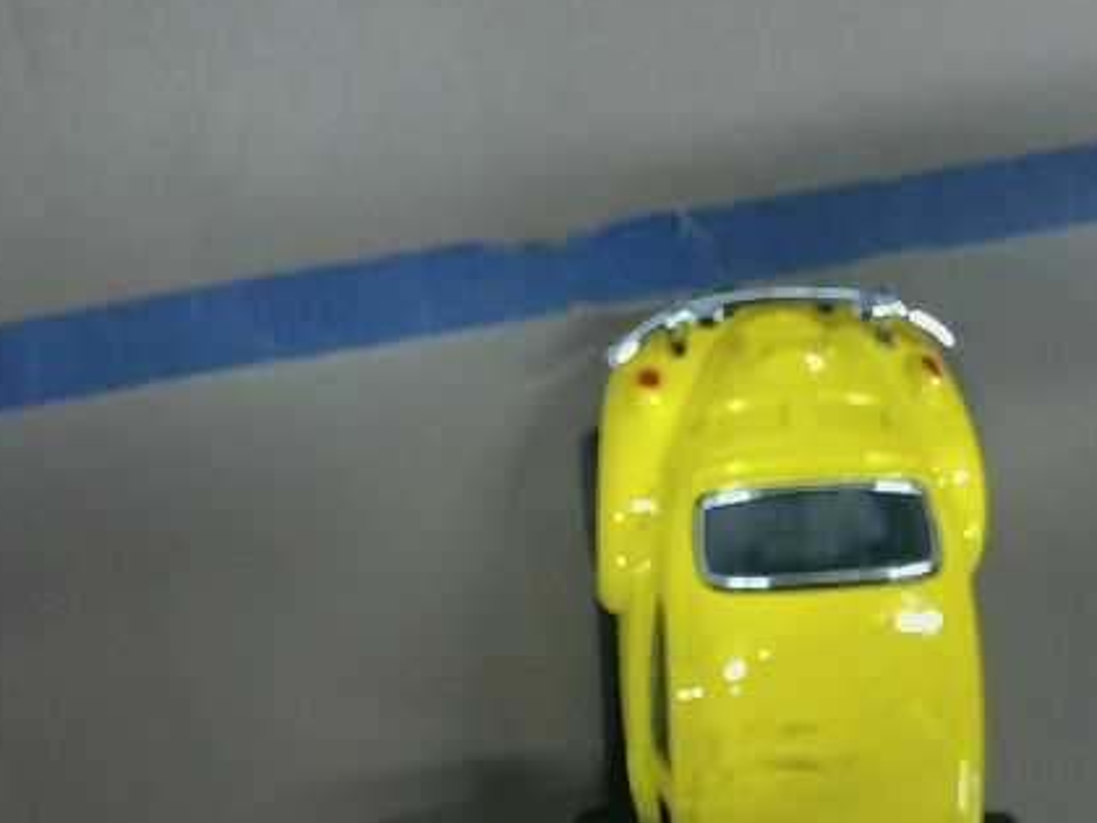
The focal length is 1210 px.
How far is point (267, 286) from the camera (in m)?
0.145
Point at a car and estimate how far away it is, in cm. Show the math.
Position in the image: (792, 497)
Endpoints: (617, 679), (980, 679)
Size in pixels = 980 - 617 = 363 px
True size ≈ 4.1 cm
Distance from the camera = focal length × true size / size in pixels = 1210 × 4.1 / 363 = 13.7 cm
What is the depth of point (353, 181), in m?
0.143
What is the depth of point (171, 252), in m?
0.142
